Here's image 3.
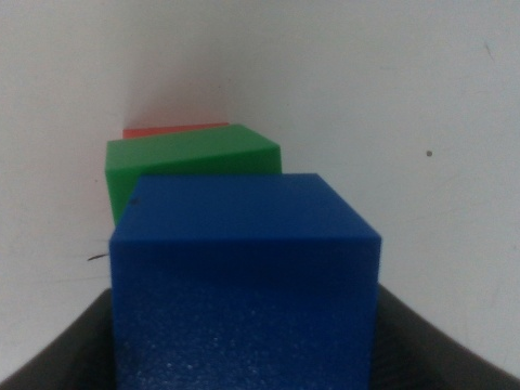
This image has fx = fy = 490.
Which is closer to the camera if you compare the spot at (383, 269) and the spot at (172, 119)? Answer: The spot at (172, 119).
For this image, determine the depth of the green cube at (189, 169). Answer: Around 139 mm.
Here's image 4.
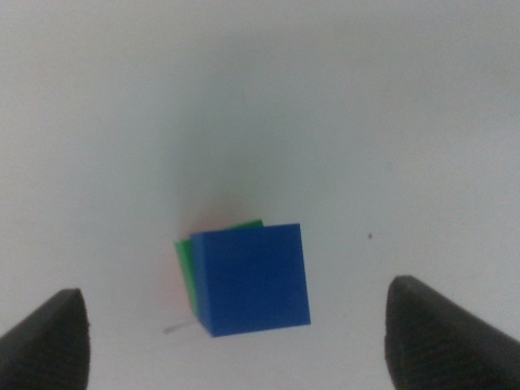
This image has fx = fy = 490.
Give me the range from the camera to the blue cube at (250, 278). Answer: Around 251 mm.
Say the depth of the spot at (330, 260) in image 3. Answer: Around 99 mm.
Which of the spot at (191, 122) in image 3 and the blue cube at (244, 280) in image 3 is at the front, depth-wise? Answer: The blue cube at (244, 280) in image 3.
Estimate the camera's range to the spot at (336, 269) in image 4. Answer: Around 394 mm.
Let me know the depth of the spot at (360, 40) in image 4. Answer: Around 424 mm.
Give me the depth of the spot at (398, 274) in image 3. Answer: Around 270 mm.
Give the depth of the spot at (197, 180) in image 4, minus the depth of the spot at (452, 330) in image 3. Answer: 93 mm.
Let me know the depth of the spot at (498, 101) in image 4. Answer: Around 445 mm.
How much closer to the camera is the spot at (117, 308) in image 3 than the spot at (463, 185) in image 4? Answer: 339 mm.
